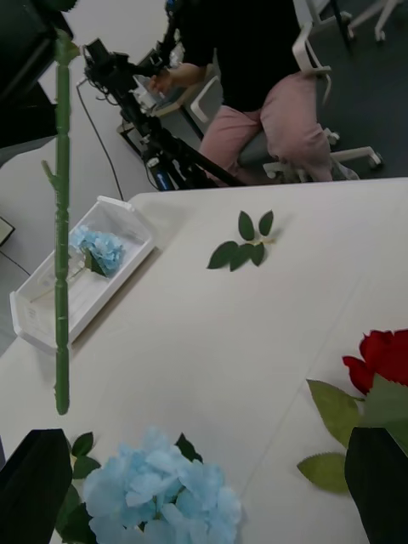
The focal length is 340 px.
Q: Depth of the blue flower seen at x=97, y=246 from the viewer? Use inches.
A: 32.4
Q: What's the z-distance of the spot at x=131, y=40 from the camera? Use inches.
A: 91.4
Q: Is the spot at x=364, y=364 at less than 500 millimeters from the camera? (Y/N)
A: Y
